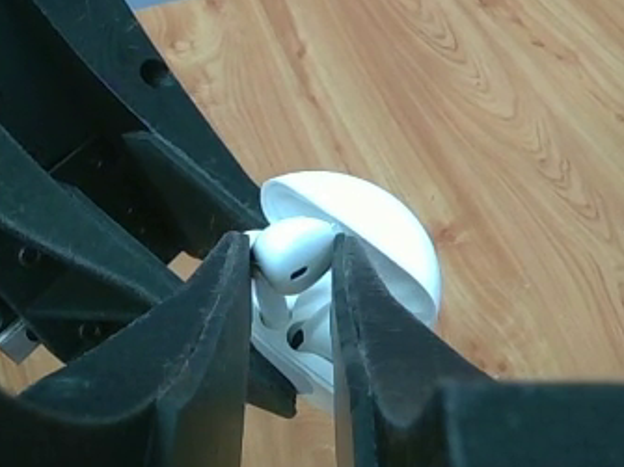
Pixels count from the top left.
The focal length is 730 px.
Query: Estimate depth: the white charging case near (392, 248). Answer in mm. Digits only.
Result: 152
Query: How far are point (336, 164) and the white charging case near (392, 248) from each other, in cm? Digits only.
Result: 35.7
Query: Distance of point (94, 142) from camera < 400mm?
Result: Yes
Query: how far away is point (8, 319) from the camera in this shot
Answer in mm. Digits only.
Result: 207
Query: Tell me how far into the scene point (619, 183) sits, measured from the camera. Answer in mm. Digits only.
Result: 477
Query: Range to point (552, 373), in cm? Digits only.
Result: 40.4
